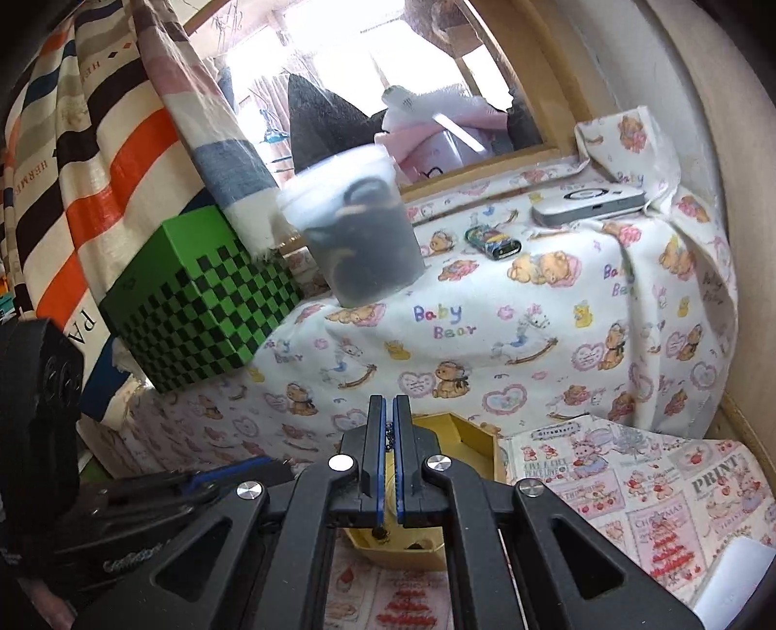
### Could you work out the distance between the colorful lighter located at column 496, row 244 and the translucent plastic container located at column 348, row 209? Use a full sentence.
The estimated distance from the translucent plastic container located at column 348, row 209 to the colorful lighter located at column 496, row 244 is 102 mm.

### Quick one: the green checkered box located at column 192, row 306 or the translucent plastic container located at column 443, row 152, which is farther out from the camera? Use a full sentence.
Of the two, the translucent plastic container located at column 443, row 152 and the green checkered box located at column 192, row 306, the farther is the translucent plastic container.

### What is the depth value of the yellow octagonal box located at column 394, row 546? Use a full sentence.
The yellow octagonal box located at column 394, row 546 is at a depth of 173 mm.

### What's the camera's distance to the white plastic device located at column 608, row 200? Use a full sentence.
Looking through the camera, the white plastic device located at column 608, row 200 is about 163 mm away.

